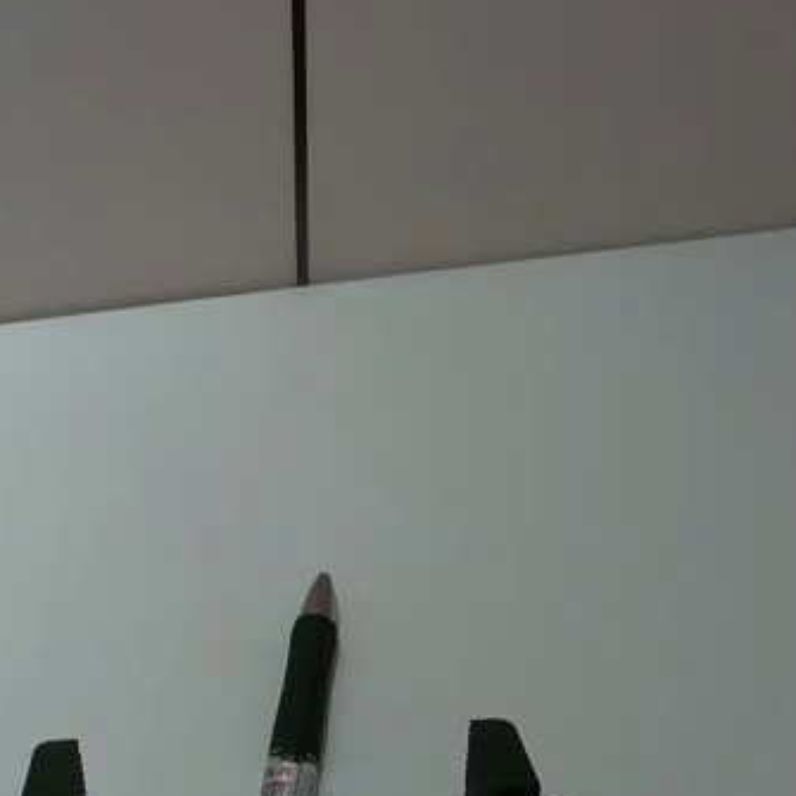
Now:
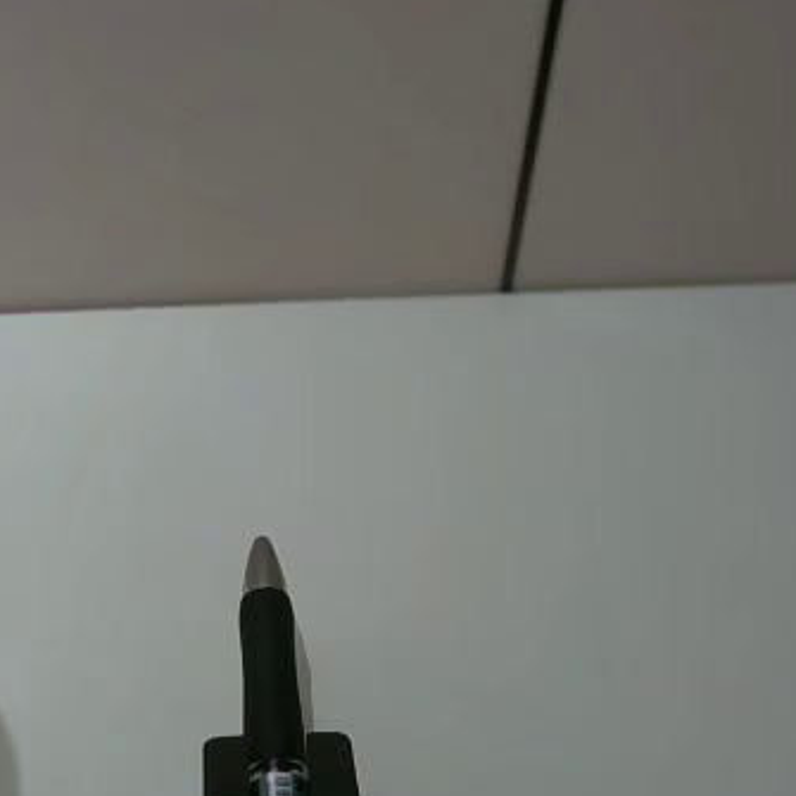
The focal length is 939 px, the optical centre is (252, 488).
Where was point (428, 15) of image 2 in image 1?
[186, 39]
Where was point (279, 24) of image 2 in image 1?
[49, 56]
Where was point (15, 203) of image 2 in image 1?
out of view
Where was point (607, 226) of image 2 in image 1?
[385, 217]
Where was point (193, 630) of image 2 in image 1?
[15, 621]
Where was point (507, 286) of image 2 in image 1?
[304, 278]
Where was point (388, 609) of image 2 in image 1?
[194, 583]
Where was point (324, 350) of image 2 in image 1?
[137, 352]
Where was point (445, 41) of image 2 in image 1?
[205, 61]
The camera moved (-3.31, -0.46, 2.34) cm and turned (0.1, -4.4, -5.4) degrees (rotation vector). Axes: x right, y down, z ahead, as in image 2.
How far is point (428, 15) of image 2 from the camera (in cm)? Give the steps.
Match in image 1: (186, 39)
Lens distortion: small
Without the rotation = (186, 39) rotated by (-0.1, 4.4, 5.4) degrees = (301, 41)
Shift in x = 301 - 428 = -127 px
Pixels from centre = 301 - 252 = 49 px
Depth = (focal length * move right - pixels from centre * move ahead) / shift = (939 * (-3.31) - 49 * 2.34) / (-127) = (-3108.09 - 114.66) / (-127) = -3222.75 / (-127) = 25.4 cm
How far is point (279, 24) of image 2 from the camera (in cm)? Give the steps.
Match in image 1: (49, 56)
Lens distortion: small
Without the rotation = (49, 56) rotated by (-0.1, 4.4, 5.4) degrees = (164, 49)
Shift in x = 164 - 279 = -115 px
Pixels from centre = 164 - 252 = -88 px
Depth = (focal length * move right - pixels from centre * move ahead) / shift = (939 * (-3.31) - (-88) * 2.34) / (-115) = (-3108.09 - (-205.92)) / (-115) = -2902.17 / (-115) = 25.2 cm
